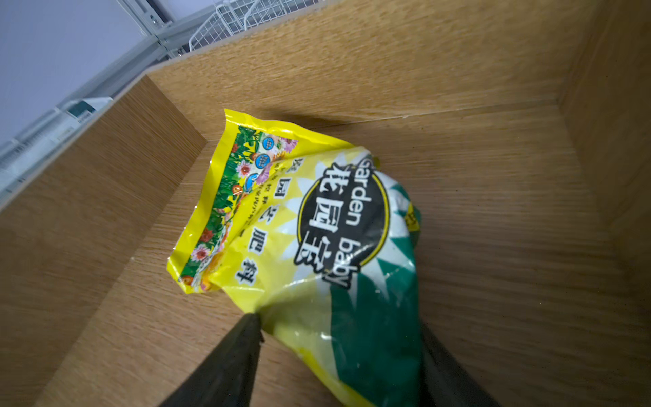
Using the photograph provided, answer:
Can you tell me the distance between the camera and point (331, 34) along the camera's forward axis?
14.1 cm

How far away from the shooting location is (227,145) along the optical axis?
147 mm

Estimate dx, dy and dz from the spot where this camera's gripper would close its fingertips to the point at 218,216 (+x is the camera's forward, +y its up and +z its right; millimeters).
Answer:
(45, 41, -67)

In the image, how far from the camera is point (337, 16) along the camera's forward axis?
13.3cm

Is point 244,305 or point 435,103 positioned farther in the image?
point 435,103

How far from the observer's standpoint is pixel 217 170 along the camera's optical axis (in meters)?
0.14

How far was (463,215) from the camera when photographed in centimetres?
12.3

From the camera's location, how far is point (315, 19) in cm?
13.7

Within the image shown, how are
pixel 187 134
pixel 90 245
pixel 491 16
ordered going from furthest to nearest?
pixel 187 134, pixel 90 245, pixel 491 16

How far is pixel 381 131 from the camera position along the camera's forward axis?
0.18 m

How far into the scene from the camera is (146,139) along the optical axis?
20.2 cm

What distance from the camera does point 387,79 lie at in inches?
6.01

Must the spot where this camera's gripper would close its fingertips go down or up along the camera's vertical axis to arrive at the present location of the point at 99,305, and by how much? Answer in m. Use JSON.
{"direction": "down", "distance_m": 0.027}

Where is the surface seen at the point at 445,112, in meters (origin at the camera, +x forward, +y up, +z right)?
(0.159, 0.056, 0.083)

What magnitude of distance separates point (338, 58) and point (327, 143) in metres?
0.06

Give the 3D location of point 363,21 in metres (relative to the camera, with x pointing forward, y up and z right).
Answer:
(0.131, 0.095, 0.021)

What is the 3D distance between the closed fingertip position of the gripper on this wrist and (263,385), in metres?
0.05

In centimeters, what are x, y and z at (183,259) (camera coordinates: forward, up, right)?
(13.4, -3.3, -8.4)

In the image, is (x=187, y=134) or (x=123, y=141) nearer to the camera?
(x=123, y=141)

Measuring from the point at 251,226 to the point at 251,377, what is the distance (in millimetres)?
52

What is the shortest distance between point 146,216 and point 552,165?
29.6 cm

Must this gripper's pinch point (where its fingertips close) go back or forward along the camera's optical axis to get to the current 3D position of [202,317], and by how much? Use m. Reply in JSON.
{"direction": "forward", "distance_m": 0.047}

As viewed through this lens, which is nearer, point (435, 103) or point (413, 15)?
point (413, 15)

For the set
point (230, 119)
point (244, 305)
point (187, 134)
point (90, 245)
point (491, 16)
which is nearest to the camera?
point (244, 305)

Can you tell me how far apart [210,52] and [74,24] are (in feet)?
1.41

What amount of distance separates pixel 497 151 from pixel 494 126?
0.02 meters

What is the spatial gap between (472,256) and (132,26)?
25.66 inches
